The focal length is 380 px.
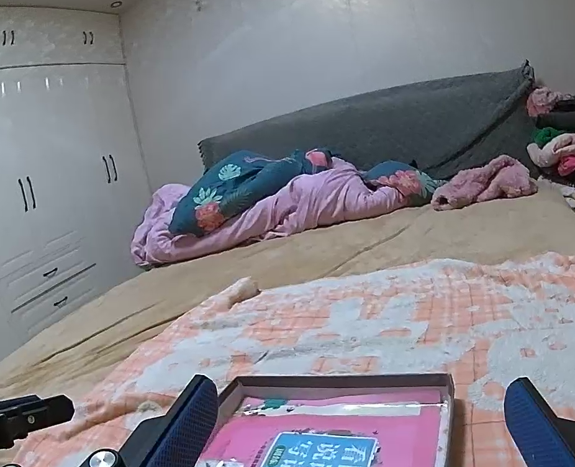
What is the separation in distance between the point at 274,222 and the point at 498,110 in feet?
4.333

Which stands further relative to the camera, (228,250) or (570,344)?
(228,250)

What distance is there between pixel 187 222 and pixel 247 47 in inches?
58.03

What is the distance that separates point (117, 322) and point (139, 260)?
0.793 m

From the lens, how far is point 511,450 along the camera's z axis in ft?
0.895

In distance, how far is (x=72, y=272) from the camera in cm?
235.3

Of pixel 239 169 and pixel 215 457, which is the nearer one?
pixel 215 457

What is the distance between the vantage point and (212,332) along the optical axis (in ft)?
2.635

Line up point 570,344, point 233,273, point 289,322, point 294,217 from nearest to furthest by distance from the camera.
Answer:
point 570,344, point 289,322, point 233,273, point 294,217

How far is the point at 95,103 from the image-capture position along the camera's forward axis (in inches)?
105.44

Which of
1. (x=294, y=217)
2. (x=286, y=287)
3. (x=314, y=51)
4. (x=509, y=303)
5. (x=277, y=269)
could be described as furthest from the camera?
(x=314, y=51)

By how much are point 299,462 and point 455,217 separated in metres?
1.103

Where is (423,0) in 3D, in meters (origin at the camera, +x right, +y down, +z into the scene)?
(0.738, -1.456, 1.907)

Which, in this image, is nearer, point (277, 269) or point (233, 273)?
point (277, 269)

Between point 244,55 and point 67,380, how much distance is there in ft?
7.730

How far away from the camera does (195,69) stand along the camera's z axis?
268.7 cm

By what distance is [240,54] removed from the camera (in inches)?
98.72

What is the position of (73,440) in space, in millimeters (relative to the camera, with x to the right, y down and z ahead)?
(-386, 327, 505)

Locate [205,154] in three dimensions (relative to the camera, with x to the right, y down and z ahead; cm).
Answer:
(-59.6, -56.0, 264.4)

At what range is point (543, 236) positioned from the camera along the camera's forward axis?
0.817m

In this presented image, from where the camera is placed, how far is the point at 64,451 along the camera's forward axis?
1.552 ft

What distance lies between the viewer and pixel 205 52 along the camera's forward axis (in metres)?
2.623

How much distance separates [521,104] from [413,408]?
1922 mm
